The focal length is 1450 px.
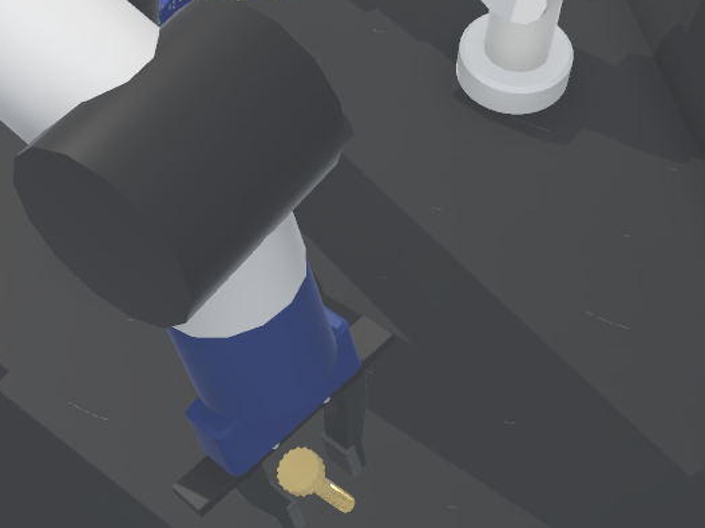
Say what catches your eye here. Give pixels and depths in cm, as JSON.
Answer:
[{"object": "bolt", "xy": [309, 479], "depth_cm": 72.4}]

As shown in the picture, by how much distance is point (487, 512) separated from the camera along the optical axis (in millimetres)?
1052

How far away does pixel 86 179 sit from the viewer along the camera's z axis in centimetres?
52.3

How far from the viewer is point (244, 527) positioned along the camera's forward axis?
1035 mm

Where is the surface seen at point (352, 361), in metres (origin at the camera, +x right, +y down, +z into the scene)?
(0.000, 0.047, 0.695)

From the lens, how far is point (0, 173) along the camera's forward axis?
3.954 ft

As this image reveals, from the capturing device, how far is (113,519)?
103.3cm

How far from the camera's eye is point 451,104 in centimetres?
127.0

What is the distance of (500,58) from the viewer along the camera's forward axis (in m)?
1.242

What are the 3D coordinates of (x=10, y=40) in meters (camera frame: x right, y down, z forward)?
(-0.131, -0.086, 0.548)

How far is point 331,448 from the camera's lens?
2.451ft
